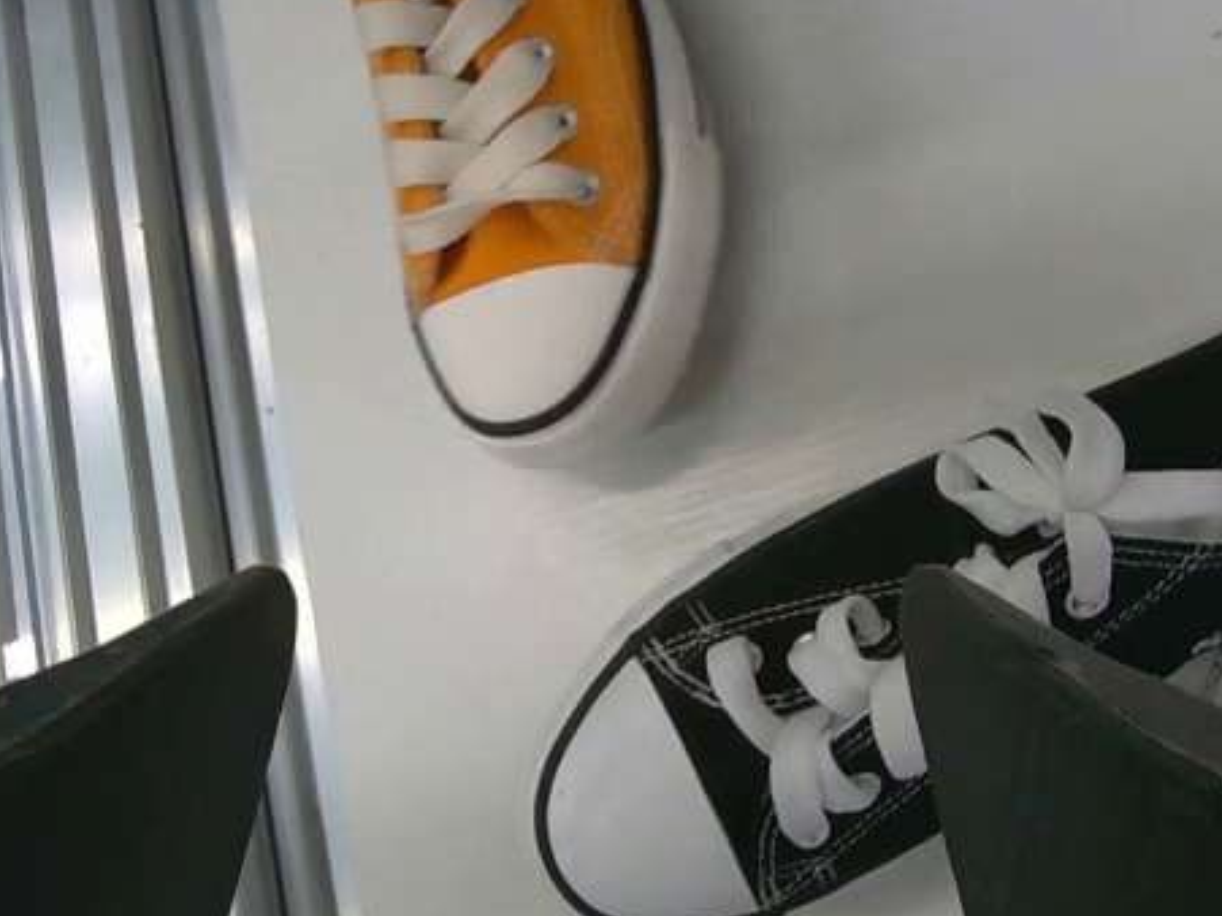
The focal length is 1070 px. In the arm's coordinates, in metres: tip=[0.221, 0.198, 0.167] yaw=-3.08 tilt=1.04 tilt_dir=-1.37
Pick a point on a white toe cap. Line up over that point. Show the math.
White toe cap: pixel (635, 846)
Where the gripper would land: (715, 610)
Offset right in the picture ≈ -0.020 m
Offset up in the picture ≈ -0.057 m
Picture right, in the arm's axes = (cos(yaw), sin(yaw)) = (cos(-3.08), sin(-3.08)) = (-0.998, -0.062)
Picture up, in the arm's axes = (-sin(yaw), cos(yaw)) = (0.062, -0.998)
Move = offset right × picture right + offset up × picture up = -0.020 × (-0.998, -0.062) + (-0.057) × (0.062, -0.998) = (0.016, 0.058) m
New position = tip + move = (0.221, 0.198) + (0.016, 0.058) = (0.237, 0.256) m
Distance to move = √(0.016² + 0.058²) = 0.060 m
Lined up to begin with (within 0.02 m)? 0.060 ≥ 0.02, so no
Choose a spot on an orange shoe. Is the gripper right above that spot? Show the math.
Orange shoe: pixel (551, 155)
Where the gripper would land: (715, 610)
Offset right in the picture ≈ -0.033 m
Offset up in the picture ≈ 0.107 m
Picture right, in the arm's axes = (cos(yaw), sin(yaw)) = (cos(-3.08), sin(-3.08)) = (-0.998, -0.062)
Picture up, in the arm's axes = (-sin(yaw), cos(yaw)) = (0.062, -0.998)
Move = offset right × picture right + offset up × picture up = -0.033 × (-0.998, -0.062) + 0.107 × (0.062, -0.998) = (0.040, -0.105) m
New position = tip + move = (0.221, 0.198) + (0.040, -0.105) = (0.261, 0.093) m
Distance to move = √(0.040² + (-0.105)²) = 0.112 m
Lined up (within 0.02 m)? 0.112 ≥ 0.02, so no
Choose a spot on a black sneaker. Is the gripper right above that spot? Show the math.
Black sneaker: pixel (738, 771)
Where the gripper would land: (715, 610)
Offset right in the picture ≈ 0.007 m
Offset up in the picture ≈ -0.037 m
Picture right, in the arm's axes = (cos(yaw), sin(yaw)) = (cos(-3.08), sin(-3.08)) = (-0.998, -0.062)
Picture up, in the arm's axes = (-sin(yaw), cos(yaw)) = (0.062, -0.998)
Move = offset right × picture right + offset up × picture up = 0.007 × (-0.998, -0.062) + (-0.037) × (0.062, -0.998) = (-0.009, 0.036) m
New position = tip + move = (0.221, 0.198) + (-0.009, 0.036) = (0.212, 0.234) m
Distance to move = √((-0.009)² + 0.036²) = 0.037 m
Lined up (within 0.02 m)? 0.037 ≥ 0.02, so no
